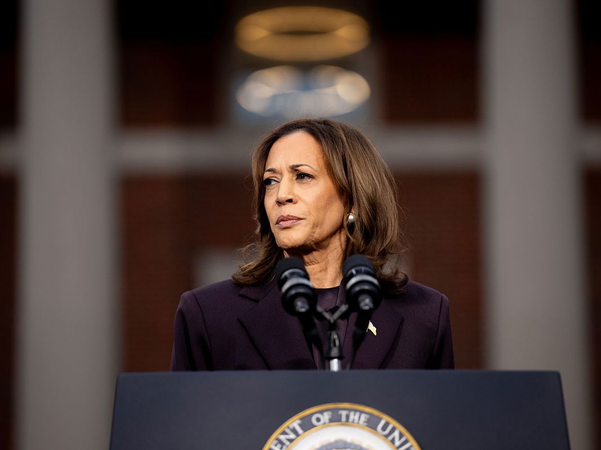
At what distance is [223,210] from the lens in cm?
1791

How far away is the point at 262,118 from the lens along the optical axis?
18703 millimetres

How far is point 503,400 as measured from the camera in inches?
136

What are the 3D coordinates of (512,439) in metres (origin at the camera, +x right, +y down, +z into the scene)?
(0.44, 0.44, 3.40)

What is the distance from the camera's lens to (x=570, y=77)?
1371cm

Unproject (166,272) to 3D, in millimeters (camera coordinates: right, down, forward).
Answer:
(-1430, 508, 17532)

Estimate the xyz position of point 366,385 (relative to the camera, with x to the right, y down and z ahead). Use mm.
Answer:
(136, 332, 3394)

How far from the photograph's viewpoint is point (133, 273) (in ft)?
57.7

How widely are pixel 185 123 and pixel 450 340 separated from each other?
43.6 feet

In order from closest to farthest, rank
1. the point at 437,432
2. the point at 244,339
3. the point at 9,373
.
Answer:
the point at 437,432, the point at 244,339, the point at 9,373

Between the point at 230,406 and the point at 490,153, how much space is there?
11.5 metres

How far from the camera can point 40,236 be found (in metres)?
13.4

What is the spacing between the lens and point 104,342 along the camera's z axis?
13.3 meters

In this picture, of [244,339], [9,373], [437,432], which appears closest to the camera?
[437,432]

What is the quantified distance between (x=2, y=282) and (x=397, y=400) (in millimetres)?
14817

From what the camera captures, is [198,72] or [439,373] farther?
[198,72]

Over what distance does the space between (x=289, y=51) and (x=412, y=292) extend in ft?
45.5

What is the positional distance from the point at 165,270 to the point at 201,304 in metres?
12.7

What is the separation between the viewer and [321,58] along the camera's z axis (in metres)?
18.8

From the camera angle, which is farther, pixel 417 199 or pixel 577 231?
pixel 417 199

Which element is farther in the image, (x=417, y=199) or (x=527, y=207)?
(x=417, y=199)

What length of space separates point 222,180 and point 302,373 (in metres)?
14.6

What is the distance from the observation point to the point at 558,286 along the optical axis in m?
12.8
